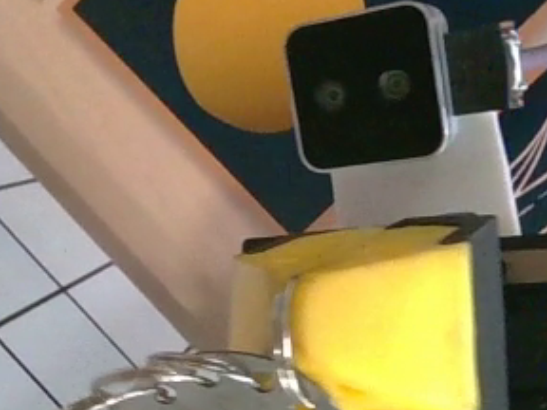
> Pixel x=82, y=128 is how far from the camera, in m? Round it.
That's 0.74 m.
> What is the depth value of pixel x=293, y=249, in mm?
That's 162 mm.
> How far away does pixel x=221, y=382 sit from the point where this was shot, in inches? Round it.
5 in from the camera.
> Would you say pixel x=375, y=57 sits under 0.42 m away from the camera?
Yes
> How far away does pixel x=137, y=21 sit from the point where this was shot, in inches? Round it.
About 28 in.
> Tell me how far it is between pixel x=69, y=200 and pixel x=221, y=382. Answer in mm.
My estimate is 652 mm.
